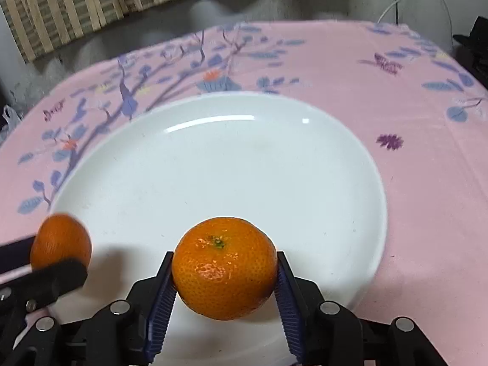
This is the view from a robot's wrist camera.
narrower than 1.1 inches, the mandarin at (x=223, y=260)? -> no
Taking depth into account, what's the distance between the mandarin at (x=223, y=260) and the bare white plate at (x=274, y=163)? -> about 5.3 inches
At what distance from the camera does the bare white plate appear? -> about 8.3 inches
